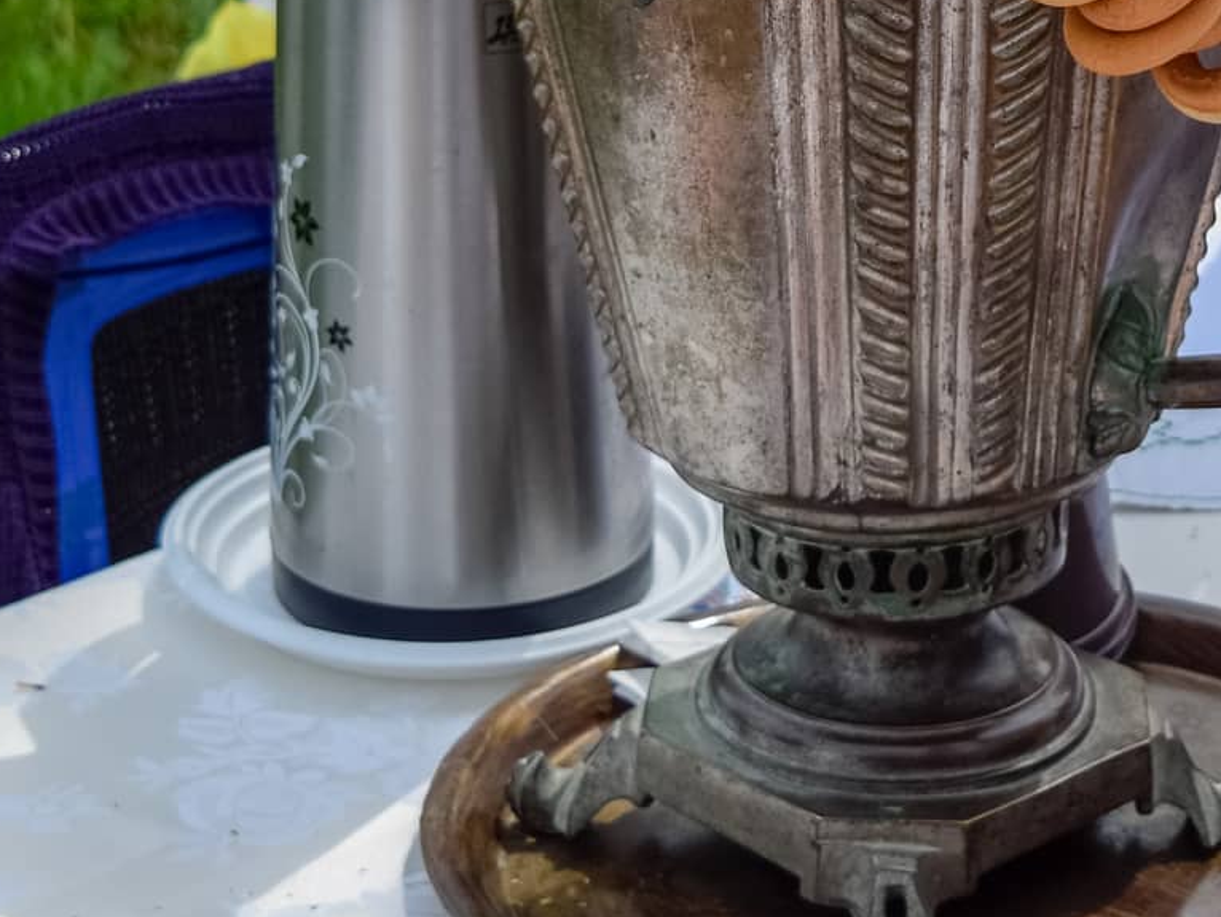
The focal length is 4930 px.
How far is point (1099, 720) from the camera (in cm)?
151.9
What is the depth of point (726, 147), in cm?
142.2
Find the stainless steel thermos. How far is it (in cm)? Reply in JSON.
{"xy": [424, 279], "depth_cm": 161.0}
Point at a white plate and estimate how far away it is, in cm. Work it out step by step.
Position in the image: (255, 611)
Edge pixels: (169, 576), (710, 590)
Size in pixels = sqrt((710 - 169)^2 + (590 - 576)^2) = 541 px
Physical size ≈ 18.6 cm
Distance from the camera = focal length * physical size / size in pixels = 4930 * 18.6 / 541 = 169.5 cm
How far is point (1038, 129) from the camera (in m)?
1.415
